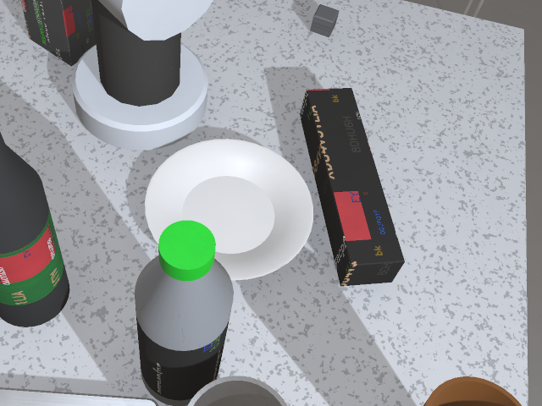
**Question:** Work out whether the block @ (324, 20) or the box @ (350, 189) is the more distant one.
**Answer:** block

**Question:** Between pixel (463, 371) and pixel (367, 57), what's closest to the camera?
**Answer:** pixel (463, 371)

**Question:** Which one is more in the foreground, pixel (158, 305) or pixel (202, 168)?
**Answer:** pixel (158, 305)

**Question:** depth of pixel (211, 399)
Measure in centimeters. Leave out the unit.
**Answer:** 41.4

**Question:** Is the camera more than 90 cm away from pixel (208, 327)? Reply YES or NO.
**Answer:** NO.

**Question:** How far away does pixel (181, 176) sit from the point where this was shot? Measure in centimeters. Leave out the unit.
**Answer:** 57.9

